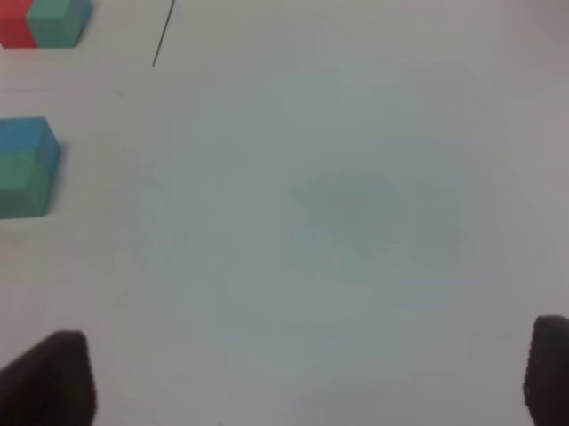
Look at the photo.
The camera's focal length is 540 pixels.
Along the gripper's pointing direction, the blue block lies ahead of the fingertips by 13.5 inches.
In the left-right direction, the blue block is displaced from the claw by 8.0 inches left.
